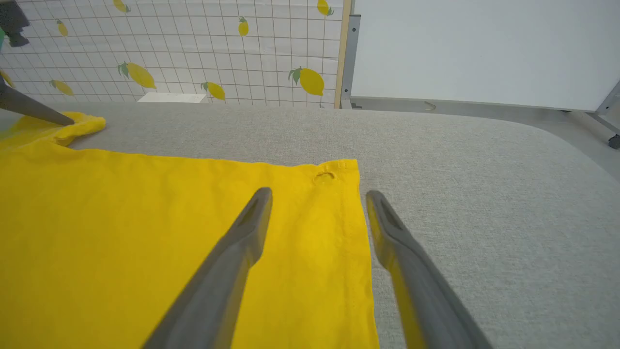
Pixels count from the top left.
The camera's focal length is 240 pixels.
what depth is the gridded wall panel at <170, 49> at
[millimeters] 746mm from the camera.
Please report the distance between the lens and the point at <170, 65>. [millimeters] I'd estimate 782mm.
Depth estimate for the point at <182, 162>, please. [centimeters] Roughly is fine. 23cm from the camera.
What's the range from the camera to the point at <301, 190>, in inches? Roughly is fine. About 8in.
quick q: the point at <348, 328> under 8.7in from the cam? Yes.
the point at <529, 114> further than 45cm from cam Yes.
